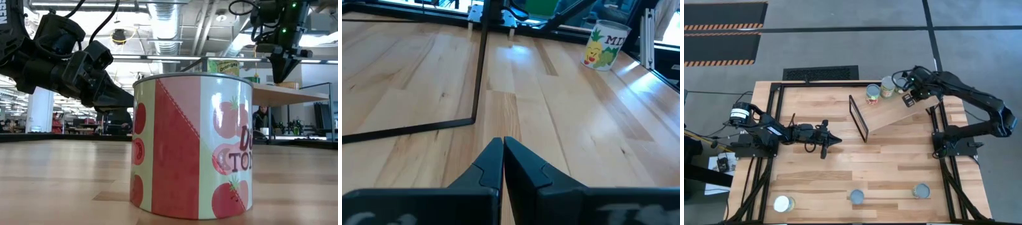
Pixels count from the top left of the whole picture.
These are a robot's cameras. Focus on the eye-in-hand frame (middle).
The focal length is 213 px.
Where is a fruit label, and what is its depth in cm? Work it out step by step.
Location: (602, 44)
Opposite edges: (589, 37), (618, 52)
Apparent size = √((618 - 589)² + (52 - 37)²) = 33 px
Physical size ≈ 6.1 cm
Distance from the camera = focal length · physical size / apparent size = 213 · 6.1 / 33 = 39.4 cm
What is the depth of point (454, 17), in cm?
54.2
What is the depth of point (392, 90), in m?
0.28
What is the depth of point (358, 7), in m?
0.53
